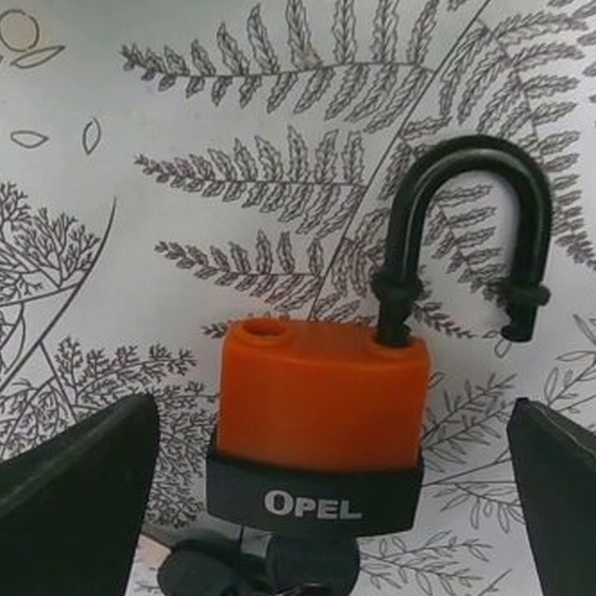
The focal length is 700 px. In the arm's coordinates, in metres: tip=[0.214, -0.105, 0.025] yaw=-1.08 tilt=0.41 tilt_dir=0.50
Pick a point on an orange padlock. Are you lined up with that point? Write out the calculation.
Orange padlock: pixel (321, 403)
Spot straight below the gripper: (333, 415)
Gap right in the image ~ -0.002 m
Gap up in the image ~ 0.009 m
Image right, in the arm's axes = (cos(yaw), sin(yaw)) = (cos(-1.08), sin(-1.08)) = (0.471, -0.882)
Image up, in the arm's axes = (-sin(yaw), cos(yaw)) = (0.882, 0.471)
Move = gap right * image right + gap up * image up = -0.002 * (0.471, -0.882) + 0.009 * (0.882, 0.471) = (0.007, 0.006) m
Goal = tip + move = (0.214, -0.105) + (0.007, 0.006) = (0.221, -0.099) m
Distance to move = sqrt(0.007**2 + 0.006**2) = 0.009 m
Lined up (within 0.02 m)? 0.009 < 0.02, so yes
